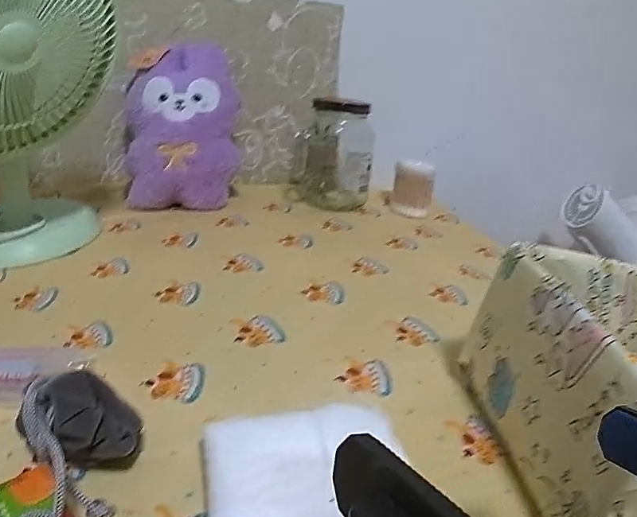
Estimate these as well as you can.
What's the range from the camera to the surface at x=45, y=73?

Its depth is about 0.342m.

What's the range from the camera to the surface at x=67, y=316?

Its depth is about 0.329m.

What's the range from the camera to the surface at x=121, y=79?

Its depth is about 0.590m.

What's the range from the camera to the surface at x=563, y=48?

Its depth is about 0.764m.

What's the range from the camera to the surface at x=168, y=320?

Its depth is about 0.338m.

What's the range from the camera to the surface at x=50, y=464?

Its depth is about 0.170m.

